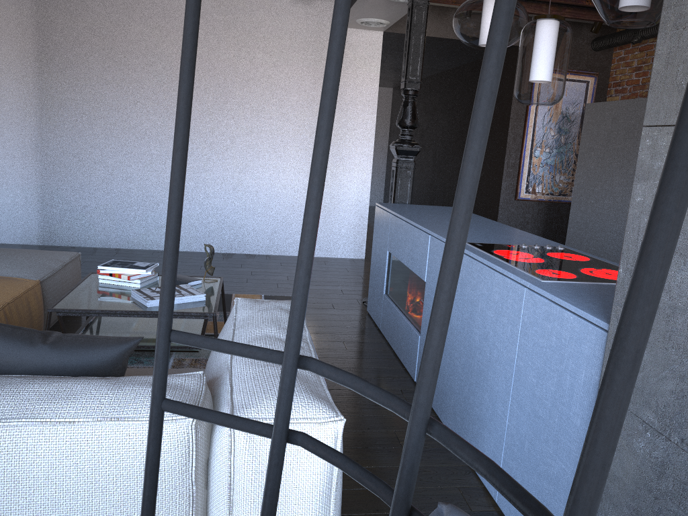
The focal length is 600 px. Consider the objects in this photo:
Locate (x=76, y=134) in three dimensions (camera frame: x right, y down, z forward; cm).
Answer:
(-267, -127, 595)

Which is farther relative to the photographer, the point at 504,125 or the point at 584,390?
the point at 504,125

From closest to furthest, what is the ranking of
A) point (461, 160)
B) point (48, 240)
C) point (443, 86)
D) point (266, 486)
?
point (266, 486), point (48, 240), point (461, 160), point (443, 86)

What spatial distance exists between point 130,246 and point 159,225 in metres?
0.38

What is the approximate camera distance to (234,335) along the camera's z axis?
189 cm

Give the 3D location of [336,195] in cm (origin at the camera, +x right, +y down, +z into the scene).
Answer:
(-8, -72, 647)

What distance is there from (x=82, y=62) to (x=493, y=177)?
4.56 meters

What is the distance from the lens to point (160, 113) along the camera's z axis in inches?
237

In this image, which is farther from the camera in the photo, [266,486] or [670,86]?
[670,86]

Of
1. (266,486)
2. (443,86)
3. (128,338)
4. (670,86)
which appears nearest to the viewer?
(266,486)

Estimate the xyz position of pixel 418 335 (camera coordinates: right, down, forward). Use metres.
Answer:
(0.40, 0.39, 3.19)

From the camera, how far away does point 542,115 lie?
6586 mm

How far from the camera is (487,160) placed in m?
7.17

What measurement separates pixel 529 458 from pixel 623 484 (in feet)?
1.67

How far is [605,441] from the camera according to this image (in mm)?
235

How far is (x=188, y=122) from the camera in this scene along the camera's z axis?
0.48 m

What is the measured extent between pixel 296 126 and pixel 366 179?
939 millimetres

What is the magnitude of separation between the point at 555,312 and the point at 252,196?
4.88 meters

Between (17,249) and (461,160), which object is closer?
(17,249)

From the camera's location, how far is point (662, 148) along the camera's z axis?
4.44 ft

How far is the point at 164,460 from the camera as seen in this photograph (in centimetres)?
129

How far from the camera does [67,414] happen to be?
50.2 inches

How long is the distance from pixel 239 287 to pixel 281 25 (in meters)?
2.81
